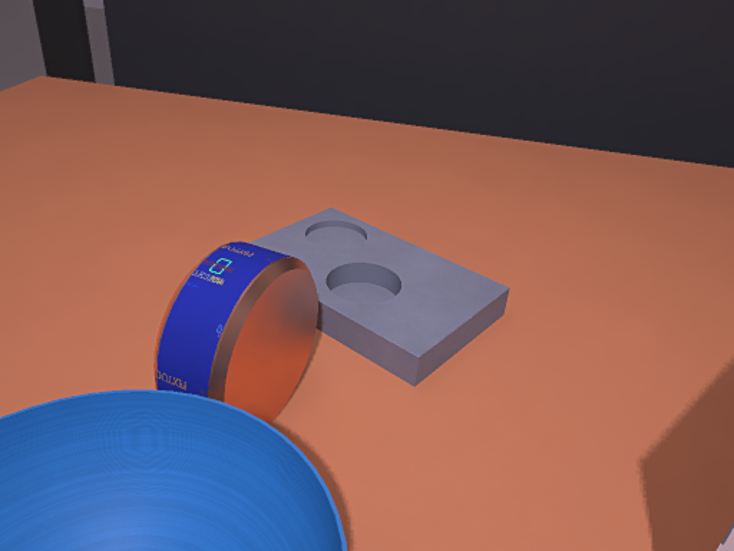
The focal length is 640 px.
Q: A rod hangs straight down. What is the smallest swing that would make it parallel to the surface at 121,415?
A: 12 degrees
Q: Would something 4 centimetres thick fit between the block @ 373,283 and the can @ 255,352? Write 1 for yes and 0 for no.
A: 0
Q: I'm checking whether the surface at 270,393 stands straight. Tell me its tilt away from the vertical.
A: 0 degrees
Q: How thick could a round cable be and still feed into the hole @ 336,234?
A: 4 centimetres
